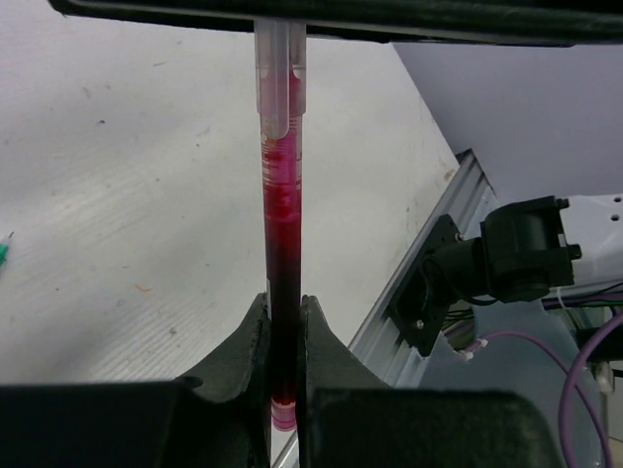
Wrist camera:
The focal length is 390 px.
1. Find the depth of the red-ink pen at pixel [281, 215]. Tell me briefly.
9.5 centimeters, roughly.
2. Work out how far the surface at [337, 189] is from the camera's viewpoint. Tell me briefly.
Somewhere near 39.0 centimeters.
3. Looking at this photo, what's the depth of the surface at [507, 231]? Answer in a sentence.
It's 35.4 centimeters away.
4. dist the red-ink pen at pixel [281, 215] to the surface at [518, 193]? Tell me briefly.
Just about 65.9 centimeters.
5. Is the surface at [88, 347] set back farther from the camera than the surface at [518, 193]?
Nope.
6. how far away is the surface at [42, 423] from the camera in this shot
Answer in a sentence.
The surface at [42, 423] sits about 3.2 centimeters away.
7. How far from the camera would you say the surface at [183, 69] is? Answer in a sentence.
The depth is 30.3 centimeters.
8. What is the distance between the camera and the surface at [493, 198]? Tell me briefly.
Around 65.9 centimeters.
